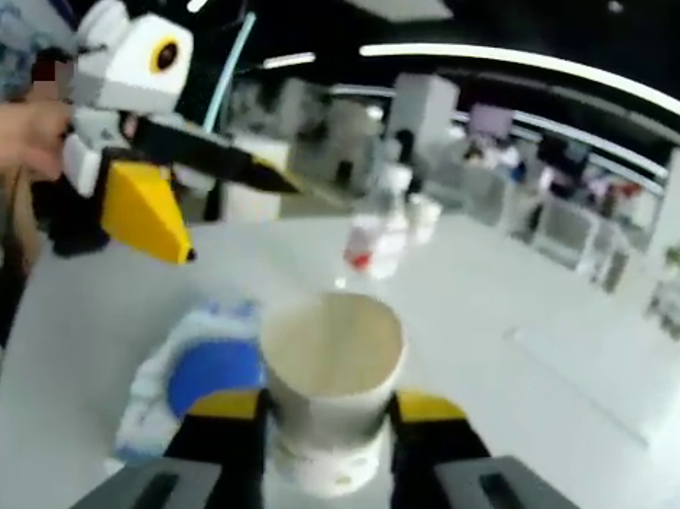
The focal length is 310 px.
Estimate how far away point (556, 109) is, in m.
3.587
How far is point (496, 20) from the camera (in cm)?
213.5
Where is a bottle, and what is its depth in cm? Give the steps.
Position in the image: (378, 237)
Edges: (368, 279), (395, 164)
Size in the image = sqrt((395 - 368)**2 + (279 - 164)**2) = 118 px
Actual size ~ 12.2 cm
Distance = focal length * actual size / size in the image = 310 * 12.2 / 118 = 32.1 cm
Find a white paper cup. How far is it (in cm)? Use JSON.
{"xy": [311, 375], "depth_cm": 8.4}
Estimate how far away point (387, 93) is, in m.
4.969
